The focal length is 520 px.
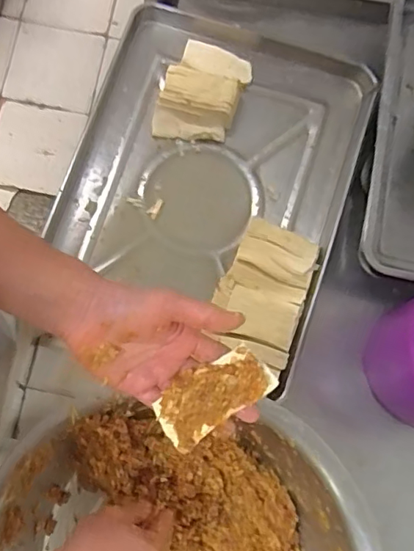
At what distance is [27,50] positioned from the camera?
5.319 feet

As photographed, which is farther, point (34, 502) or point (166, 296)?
point (34, 502)

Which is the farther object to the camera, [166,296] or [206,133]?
[206,133]

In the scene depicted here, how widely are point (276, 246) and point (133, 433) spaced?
0.34 meters

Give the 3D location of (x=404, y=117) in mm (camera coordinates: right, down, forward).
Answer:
(293, -240, 912)

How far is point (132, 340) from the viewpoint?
43.5 centimetres

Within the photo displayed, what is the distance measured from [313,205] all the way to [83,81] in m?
1.08

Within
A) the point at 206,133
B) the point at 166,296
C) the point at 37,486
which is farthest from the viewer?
the point at 206,133

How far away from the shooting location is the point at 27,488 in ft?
1.88

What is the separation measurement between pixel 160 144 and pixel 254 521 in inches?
22.61

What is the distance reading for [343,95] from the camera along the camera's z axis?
907 mm

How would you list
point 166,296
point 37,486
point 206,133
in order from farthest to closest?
point 206,133 → point 37,486 → point 166,296

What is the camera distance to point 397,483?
80.5 centimetres

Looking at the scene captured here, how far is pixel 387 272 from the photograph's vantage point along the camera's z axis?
2.636 feet

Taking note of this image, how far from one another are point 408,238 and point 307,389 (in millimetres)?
279

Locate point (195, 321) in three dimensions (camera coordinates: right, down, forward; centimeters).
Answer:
(-1.3, 4.1, 44.2)

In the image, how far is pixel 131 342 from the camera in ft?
1.48

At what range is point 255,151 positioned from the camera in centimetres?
87.4

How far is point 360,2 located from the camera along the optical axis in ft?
3.12

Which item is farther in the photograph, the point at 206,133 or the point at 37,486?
the point at 206,133

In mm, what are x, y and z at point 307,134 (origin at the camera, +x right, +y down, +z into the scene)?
(147, -219, 892)

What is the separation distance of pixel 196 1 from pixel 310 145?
331mm

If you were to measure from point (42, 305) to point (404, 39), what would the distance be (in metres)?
0.75
